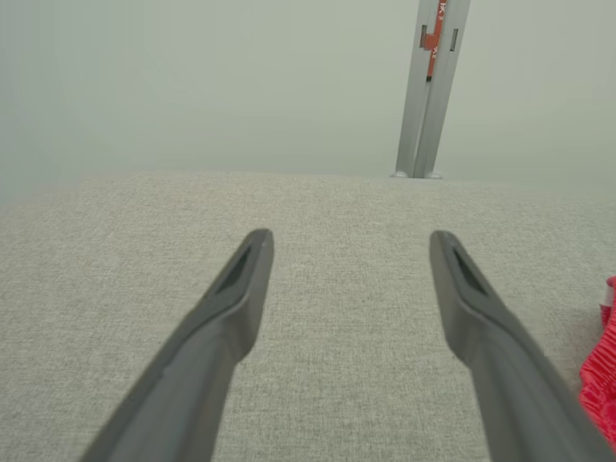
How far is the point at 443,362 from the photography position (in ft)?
0.726

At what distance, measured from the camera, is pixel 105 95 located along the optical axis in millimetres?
687

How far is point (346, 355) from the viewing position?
22.7 cm

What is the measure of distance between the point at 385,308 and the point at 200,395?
20.0 cm

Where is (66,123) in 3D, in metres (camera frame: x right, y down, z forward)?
(-0.429, -0.192, 0.715)

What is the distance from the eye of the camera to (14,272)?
0.979 ft

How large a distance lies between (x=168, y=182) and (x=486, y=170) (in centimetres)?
60.2

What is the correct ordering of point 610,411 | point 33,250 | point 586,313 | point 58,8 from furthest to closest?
point 58,8 → point 33,250 → point 586,313 → point 610,411

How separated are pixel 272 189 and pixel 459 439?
0.282 metres

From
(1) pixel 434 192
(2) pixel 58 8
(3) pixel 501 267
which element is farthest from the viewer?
(2) pixel 58 8

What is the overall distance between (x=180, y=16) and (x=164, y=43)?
53mm

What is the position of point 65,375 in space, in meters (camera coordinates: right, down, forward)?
(-0.131, 0.079, 0.220)

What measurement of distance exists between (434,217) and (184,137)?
0.530m

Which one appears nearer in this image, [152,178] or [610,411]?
[610,411]

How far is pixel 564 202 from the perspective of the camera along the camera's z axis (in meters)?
0.393

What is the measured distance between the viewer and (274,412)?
201 millimetres

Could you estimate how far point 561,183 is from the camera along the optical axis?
75.1 centimetres

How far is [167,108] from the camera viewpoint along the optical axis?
0.698 meters

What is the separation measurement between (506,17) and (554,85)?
0.500 ft

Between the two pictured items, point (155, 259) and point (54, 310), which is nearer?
point (54, 310)

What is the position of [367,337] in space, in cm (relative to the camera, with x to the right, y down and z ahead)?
(3.7, 6.5, 23.6)

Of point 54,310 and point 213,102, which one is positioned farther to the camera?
point 213,102

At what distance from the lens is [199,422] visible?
6.8cm
